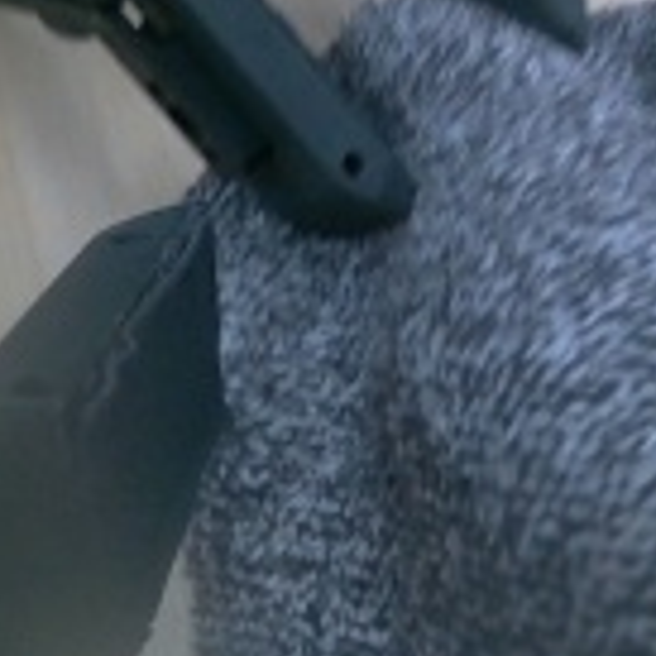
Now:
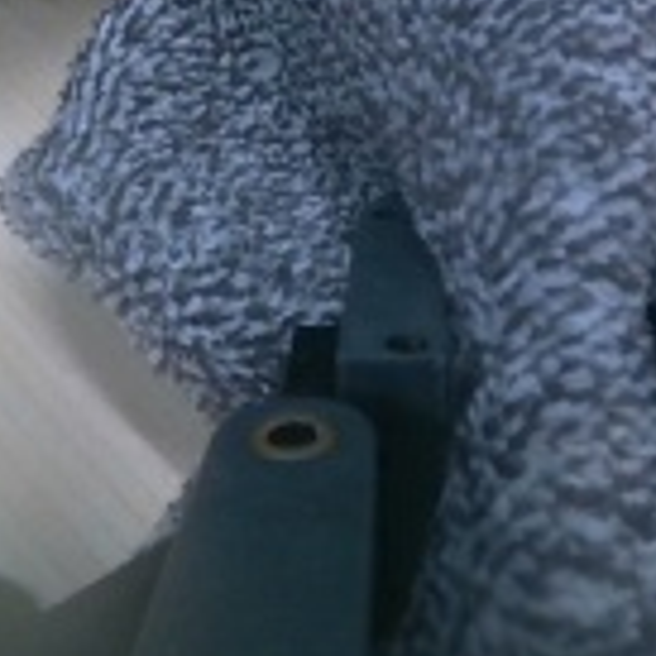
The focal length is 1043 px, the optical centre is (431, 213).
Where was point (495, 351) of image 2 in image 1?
moved
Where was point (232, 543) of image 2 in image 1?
on the gripper
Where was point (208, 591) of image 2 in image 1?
on the gripper
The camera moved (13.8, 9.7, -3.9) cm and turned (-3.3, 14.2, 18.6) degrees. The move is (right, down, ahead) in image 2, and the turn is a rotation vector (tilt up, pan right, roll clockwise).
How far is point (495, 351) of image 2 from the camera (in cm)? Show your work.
Same point in image 1: it moved, so can't triangulate
Depth ≈ 7.5 cm
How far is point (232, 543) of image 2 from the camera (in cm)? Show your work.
Same point in image 1: it moves with the camera, so can't triangulate
Depth ≈ 5.9 cm
